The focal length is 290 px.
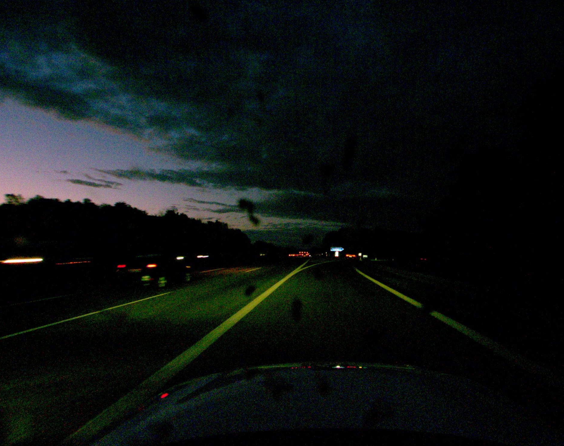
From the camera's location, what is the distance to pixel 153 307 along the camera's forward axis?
28.5ft

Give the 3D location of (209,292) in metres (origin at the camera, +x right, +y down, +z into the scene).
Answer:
(-2.66, 2.62, 11.20)

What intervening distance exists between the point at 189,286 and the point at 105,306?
16.6 ft

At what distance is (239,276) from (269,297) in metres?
9.03

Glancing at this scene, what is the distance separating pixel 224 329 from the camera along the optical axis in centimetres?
574

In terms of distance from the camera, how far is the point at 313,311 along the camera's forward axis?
7.09 metres

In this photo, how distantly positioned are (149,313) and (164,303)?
1768 millimetres

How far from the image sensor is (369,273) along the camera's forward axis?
1925cm

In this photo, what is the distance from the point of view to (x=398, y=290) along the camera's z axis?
10.7 m

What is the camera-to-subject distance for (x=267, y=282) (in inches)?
578

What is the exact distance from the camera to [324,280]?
47.8ft

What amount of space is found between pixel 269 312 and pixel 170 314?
2443 mm

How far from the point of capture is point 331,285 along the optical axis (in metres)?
12.6

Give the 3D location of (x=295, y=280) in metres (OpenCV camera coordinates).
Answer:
(0.75, 2.98, 14.95)

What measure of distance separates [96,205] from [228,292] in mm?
90274

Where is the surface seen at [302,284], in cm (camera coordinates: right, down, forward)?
(97, 280, 1316)

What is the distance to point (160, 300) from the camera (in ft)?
32.2

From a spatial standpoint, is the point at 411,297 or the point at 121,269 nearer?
the point at 411,297

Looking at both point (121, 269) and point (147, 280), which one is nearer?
point (121, 269)

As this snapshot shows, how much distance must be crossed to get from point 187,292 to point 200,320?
5103 millimetres

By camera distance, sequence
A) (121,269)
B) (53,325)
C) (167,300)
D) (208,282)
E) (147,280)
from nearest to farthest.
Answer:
(53,325)
(167,300)
(121,269)
(147,280)
(208,282)

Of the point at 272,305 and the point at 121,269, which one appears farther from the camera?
the point at 121,269

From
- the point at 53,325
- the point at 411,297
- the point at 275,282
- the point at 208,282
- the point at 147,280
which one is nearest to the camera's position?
the point at 53,325
